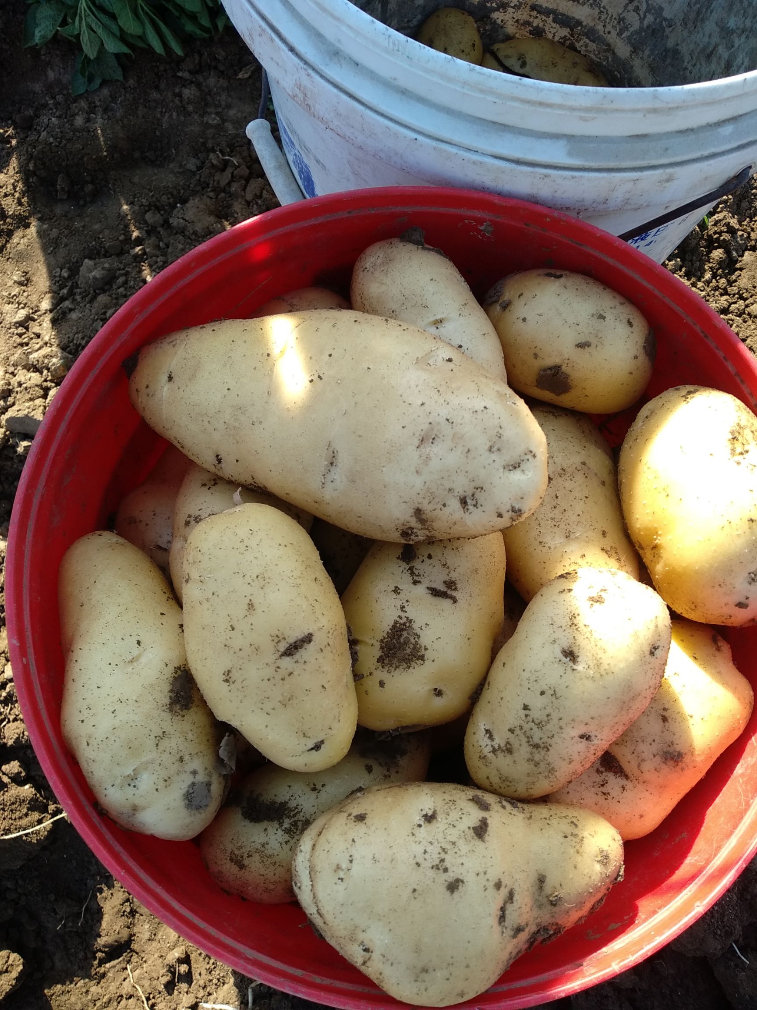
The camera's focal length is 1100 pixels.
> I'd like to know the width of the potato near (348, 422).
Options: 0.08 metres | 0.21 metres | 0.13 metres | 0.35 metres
0.08 metres
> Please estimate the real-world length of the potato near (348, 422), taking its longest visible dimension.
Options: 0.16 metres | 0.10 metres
0.16 metres
